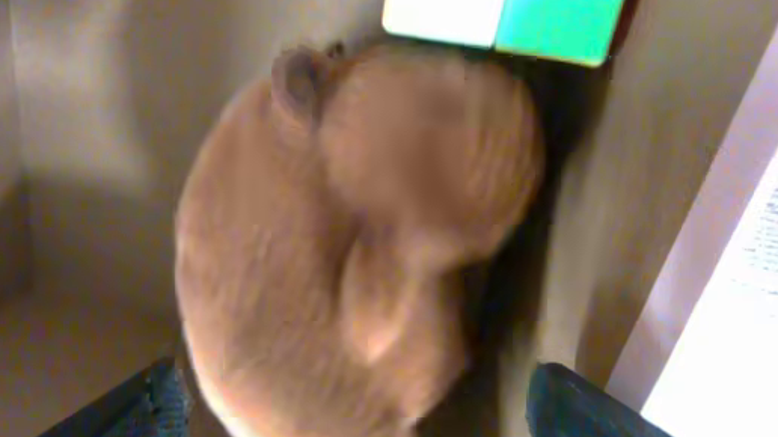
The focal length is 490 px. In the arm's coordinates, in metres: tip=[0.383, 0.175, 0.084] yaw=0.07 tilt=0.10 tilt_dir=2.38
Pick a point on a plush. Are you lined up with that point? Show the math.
Plush: at (355, 238)
Where the gripper would land: (367, 338)
Error right in the picture ≈ -0.004 m
Error up in the picture ≈ 0.020 m
Picture right, in the arm's axes = (cos(yaw), sin(yaw)) = (cos(0.07), sin(0.07)) = (0.998, 0.070)
Picture up, in the arm's axes = (-sin(yaw), cos(yaw)) = (-0.070, 0.998)
Move = error right × picture right + error up × picture up = -0.004 × (0.998, 0.070) + 0.020 × (-0.070, 0.998) = (-0.005, 0.020) m
Target = tip + move = (0.383, 0.175) + (-0.005, 0.020) = (0.378, 0.195) m
Distance to move = √((-0.005)² + 0.020²) = 0.021 m
Lined up (within 0.02 m)? 0.021 ≥ 0.02, so no
